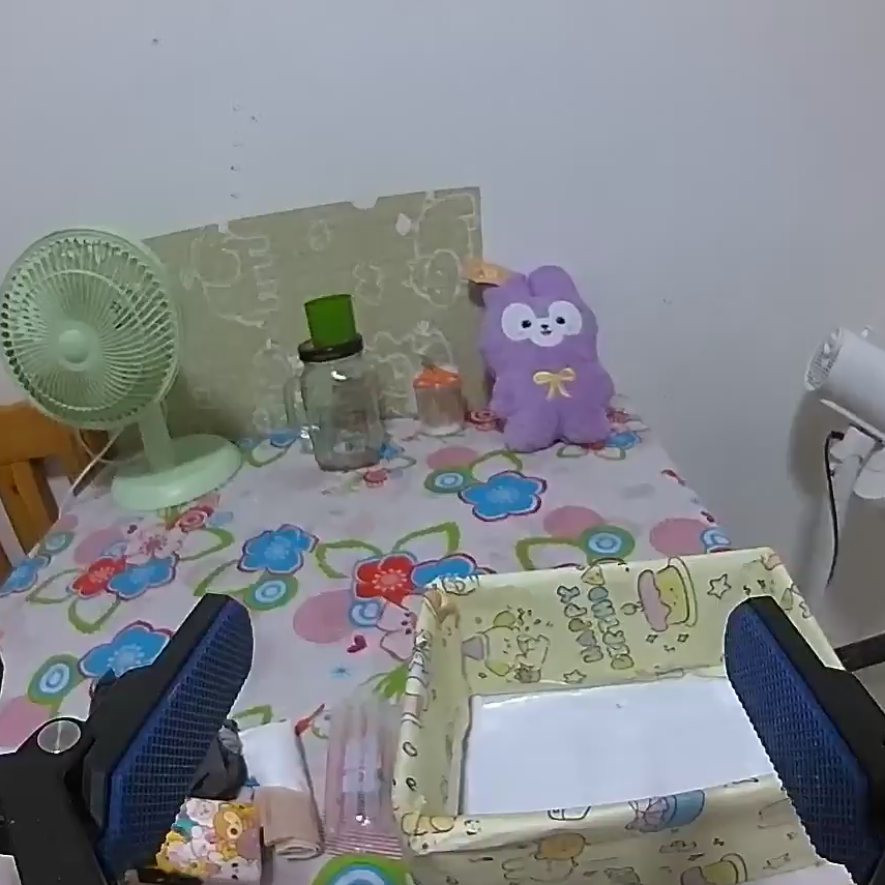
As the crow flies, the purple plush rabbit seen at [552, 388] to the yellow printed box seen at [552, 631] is 0.376 meters.
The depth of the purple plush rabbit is 0.679 meters.
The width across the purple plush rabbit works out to 0.124 meters.
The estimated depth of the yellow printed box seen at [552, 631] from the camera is 0.338 meters.
